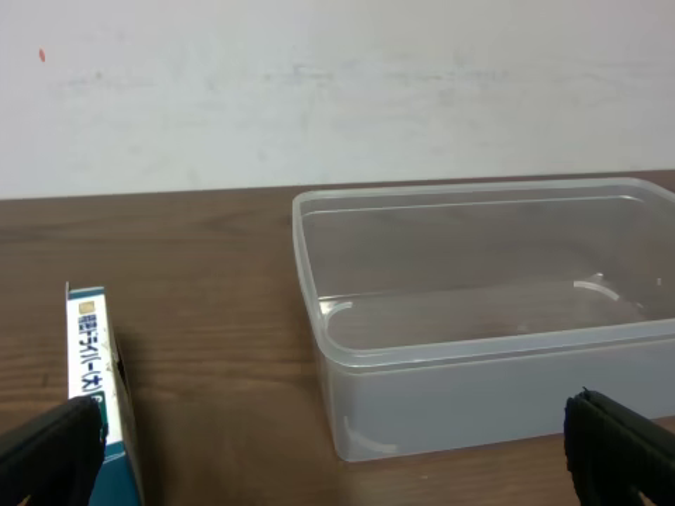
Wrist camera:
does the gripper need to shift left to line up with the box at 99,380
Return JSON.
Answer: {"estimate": true}
